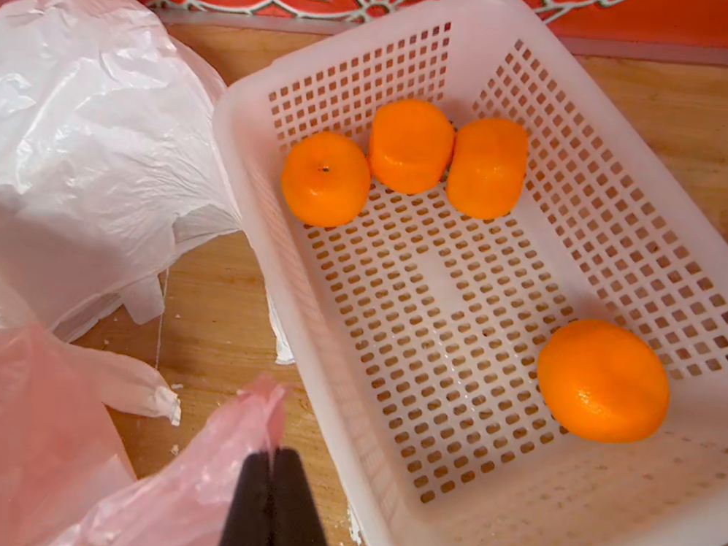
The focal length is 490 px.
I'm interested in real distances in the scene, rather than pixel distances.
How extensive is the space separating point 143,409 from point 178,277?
0.106 meters

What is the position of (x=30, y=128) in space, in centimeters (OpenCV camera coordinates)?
(-32.5, -12.9, 41.4)

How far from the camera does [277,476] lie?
0.089 m

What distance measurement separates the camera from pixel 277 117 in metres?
0.390

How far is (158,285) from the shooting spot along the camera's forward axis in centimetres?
41.1

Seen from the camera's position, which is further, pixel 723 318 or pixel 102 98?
pixel 102 98

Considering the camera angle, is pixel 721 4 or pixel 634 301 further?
pixel 721 4

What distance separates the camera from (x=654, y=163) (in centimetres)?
36.5

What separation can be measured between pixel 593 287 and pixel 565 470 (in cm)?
13.0

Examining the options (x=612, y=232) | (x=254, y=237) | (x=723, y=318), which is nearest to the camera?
(x=254, y=237)

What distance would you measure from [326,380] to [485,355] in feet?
0.526

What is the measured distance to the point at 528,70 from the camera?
41.0 cm

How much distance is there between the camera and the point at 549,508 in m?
0.351

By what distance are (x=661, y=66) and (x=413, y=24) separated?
0.918 ft

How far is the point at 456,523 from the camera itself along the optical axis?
378 mm

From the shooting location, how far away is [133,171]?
425 mm

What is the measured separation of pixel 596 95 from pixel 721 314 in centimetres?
15.3

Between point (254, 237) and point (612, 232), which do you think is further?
point (612, 232)

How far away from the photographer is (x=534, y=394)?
41.2 cm

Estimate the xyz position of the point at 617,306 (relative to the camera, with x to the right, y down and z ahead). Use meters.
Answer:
(0.184, 0.019, 0.419)

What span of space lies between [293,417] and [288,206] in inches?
6.40

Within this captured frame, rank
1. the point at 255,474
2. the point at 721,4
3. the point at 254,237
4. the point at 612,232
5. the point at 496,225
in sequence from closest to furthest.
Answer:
the point at 255,474
the point at 254,237
the point at 612,232
the point at 496,225
the point at 721,4

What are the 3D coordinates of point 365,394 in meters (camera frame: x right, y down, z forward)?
(-0.004, 0.084, 0.397)
